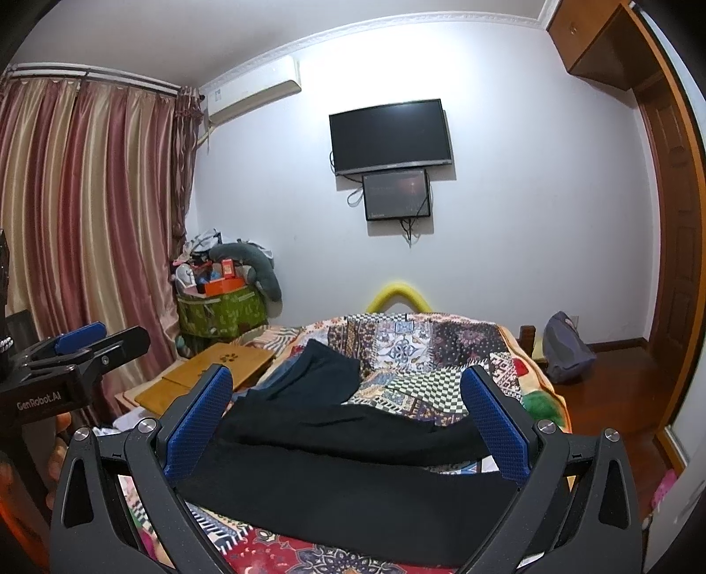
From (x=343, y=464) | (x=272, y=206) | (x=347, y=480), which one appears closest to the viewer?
(x=347, y=480)

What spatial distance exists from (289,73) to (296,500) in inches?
86.35

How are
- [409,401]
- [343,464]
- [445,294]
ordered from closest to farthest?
[343,464]
[409,401]
[445,294]

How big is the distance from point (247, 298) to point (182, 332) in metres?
0.612

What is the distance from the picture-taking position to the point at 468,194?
1.453m

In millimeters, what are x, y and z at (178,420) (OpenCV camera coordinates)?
(-57, 43, 73)

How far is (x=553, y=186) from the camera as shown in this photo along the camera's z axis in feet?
4.082

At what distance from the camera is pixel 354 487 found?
1.029ft

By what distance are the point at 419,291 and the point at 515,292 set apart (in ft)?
2.100

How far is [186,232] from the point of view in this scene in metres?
2.031

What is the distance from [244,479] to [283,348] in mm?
813

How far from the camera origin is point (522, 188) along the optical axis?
1.327 m

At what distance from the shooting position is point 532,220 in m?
1.355

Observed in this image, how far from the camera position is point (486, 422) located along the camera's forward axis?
9.0 centimetres

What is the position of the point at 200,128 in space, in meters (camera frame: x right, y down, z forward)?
(-1.318, -1.493, 1.899)

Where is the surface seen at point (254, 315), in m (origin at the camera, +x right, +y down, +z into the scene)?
(-0.657, 0.166, 1.906)

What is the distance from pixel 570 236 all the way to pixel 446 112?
1.117 meters

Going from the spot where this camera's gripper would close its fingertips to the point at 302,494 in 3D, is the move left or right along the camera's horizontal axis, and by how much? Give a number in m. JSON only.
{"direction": "left", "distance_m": 0.060}

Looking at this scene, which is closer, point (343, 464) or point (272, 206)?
point (343, 464)

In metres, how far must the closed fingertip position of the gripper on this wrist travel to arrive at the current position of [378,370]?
0.687

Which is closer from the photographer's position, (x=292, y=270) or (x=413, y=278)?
(x=413, y=278)

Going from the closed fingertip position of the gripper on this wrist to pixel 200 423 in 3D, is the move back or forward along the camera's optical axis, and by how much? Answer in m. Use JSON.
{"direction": "back", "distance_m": 0.047}

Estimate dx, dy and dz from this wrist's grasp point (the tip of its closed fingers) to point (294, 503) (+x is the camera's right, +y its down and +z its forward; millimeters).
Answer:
(-68, 241, 149)

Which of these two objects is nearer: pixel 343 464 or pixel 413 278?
pixel 343 464

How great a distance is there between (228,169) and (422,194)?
1532 millimetres

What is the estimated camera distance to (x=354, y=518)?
10.09 inches

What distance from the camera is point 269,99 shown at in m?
1.649
